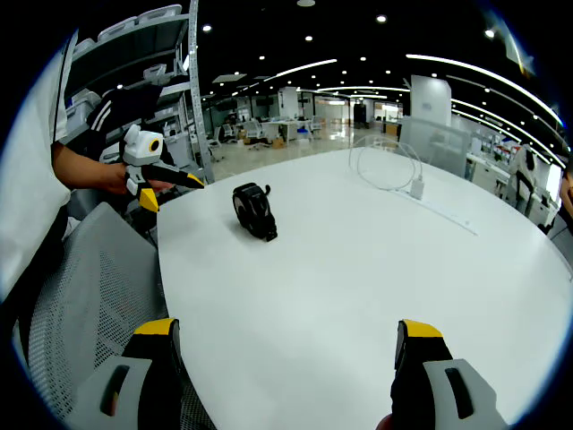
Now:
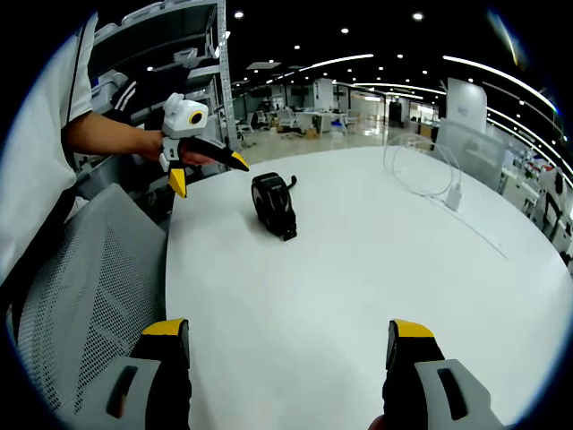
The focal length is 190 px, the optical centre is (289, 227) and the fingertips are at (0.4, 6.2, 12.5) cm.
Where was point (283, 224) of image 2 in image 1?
[264, 227]
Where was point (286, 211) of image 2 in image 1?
[266, 216]
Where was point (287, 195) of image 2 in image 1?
[266, 201]
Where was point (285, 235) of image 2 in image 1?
[267, 236]
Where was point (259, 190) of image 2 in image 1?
[241, 199]
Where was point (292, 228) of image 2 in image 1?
[273, 230]
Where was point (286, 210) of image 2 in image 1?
[265, 215]
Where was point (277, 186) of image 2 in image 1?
[256, 194]
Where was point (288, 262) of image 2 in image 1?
[273, 259]
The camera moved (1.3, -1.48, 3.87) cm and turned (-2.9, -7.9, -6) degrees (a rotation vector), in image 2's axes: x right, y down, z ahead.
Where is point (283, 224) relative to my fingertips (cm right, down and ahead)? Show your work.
Same point in image 1: (264, 227)
Lens distortion: small
Without the rotation = (264, 227) rotated by (2.9, 7.9, 6) degrees = (291, 216)
Disparity in x = 291 − 283 = 8 px, too small to triangulate
Estimated depth ≈ 28.8 cm
Right of the camera = (x − centre x) × depth ÷ focal length = (283 − 289) × 28.8 ÷ 190 = -0.9 cm
Down from the camera = (y − centre y) × depth ÷ focal length = (224 − 227) × 28.8 ÷ 190 = -0.5 cm
From the fingertips = (right, down, depth) − fingertips = (-0.9, -0.5, 28.8) − (0.4, 6.2, 12.5) = (-1.3, -6.7, 16.3) cm
Between the fingers? no
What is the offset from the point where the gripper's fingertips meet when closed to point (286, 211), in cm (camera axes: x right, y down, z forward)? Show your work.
Same point in image 1: (266, 216)
Lens distortion: small
Without the rotation = (266, 216) rotated by (2.9, 7.9, 6) degrees = (294, 205)
Disparity in x = 294 − 286 = 8 px, too small to triangulate
Estimated depth ≈ 28.4 cm
Right of the camera = (x − centre x) × depth ÷ focal length = (286 − 289) × 28.4 ÷ 190 = -0.4 cm
Down from the camera = (y − centre y) × depth ÷ focal length = (211 − 227) × 28.4 ÷ 190 = -2.4 cm
From the fingertips = (right, down, depth) − fingertips = (-0.4, -2.4, 28.4) − (0.4, 6.2, 12.5) = (-0.8, -8.6, 15.9) cm
Between the fingers? no
